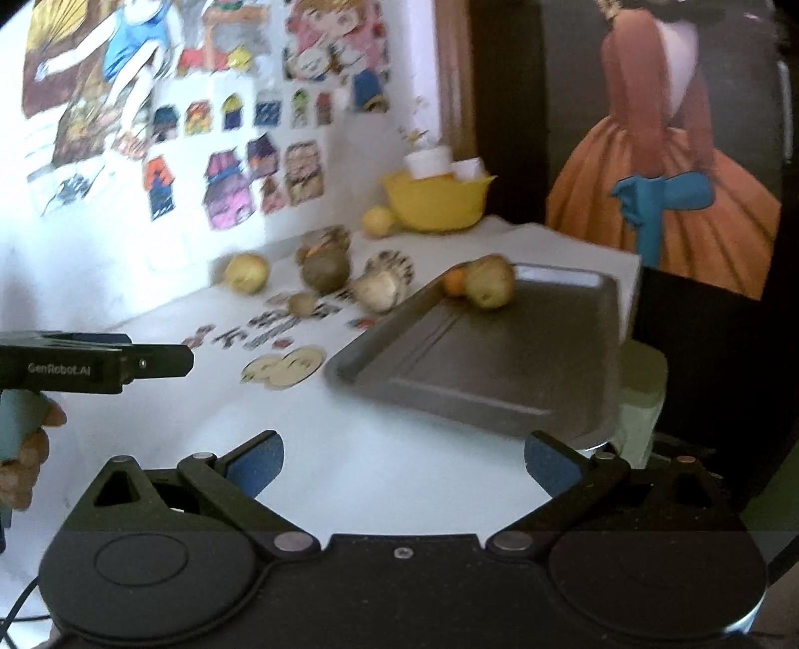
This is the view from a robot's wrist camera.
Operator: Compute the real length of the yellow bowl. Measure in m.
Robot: about 0.170 meters
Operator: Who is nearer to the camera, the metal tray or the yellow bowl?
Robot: the metal tray
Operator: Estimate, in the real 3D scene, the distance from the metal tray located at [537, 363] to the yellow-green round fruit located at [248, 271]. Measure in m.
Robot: about 0.336 meters
